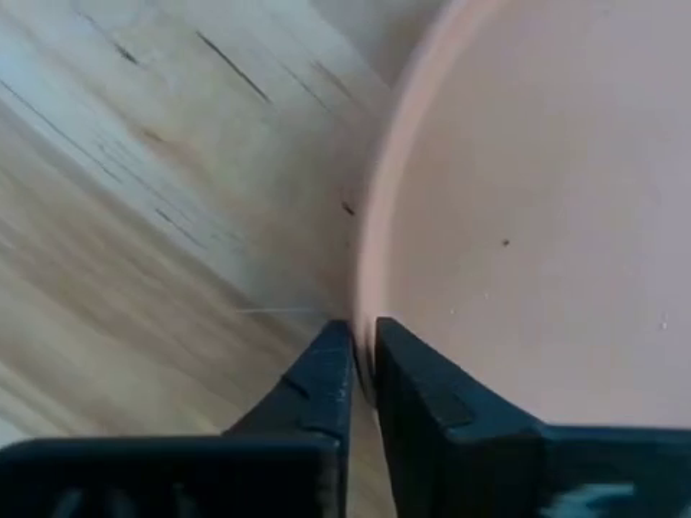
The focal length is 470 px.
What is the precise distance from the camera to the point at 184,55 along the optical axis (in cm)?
9.8

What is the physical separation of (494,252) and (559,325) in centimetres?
3.1

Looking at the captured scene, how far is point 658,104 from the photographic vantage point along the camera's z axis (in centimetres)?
12.0

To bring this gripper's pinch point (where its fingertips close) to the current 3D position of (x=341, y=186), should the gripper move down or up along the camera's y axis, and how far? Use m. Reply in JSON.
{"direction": "up", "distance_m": 0.036}

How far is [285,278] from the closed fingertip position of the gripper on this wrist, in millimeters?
25

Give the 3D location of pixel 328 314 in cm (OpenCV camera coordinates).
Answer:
(-0.4, 1.4, 12.2)

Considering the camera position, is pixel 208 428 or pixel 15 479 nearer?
pixel 15 479

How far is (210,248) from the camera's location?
4.35 inches

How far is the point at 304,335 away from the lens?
0.400ft

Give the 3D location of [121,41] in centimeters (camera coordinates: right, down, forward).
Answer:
(-4.7, -4.6, 9.5)

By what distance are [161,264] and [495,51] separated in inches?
3.61

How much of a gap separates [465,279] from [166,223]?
75mm

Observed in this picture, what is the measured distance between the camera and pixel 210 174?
0.106 meters

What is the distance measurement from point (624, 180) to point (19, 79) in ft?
0.470

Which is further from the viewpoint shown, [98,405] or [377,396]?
[98,405]

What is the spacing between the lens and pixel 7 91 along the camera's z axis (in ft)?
0.305

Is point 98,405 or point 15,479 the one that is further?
point 98,405

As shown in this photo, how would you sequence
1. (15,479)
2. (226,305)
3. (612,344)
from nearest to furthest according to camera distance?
(15,479) → (226,305) → (612,344)

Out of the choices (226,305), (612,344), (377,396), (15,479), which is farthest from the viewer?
(612,344)

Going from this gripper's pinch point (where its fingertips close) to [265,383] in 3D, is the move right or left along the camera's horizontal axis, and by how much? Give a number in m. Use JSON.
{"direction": "left", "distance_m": 0.026}

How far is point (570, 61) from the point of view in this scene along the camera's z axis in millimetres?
112

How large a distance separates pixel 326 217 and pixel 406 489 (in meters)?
0.062

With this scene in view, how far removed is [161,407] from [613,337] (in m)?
0.127

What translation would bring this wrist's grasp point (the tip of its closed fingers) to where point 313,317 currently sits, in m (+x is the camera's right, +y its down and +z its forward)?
(-0.013, -0.004, 0.011)

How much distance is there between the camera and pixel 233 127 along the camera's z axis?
0.104m

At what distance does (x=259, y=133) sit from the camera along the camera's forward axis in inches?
4.15

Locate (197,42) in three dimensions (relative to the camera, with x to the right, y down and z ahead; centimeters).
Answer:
(-3.2, -4.6, 9.8)
